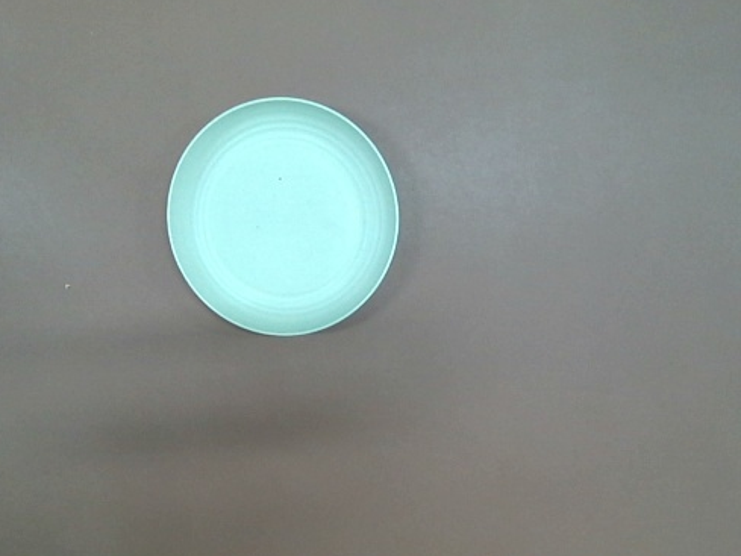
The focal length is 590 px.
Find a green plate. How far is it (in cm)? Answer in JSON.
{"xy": [284, 218], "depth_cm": 58.4}
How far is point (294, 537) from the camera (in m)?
0.661
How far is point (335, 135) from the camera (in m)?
0.565
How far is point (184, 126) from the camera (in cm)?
57.3
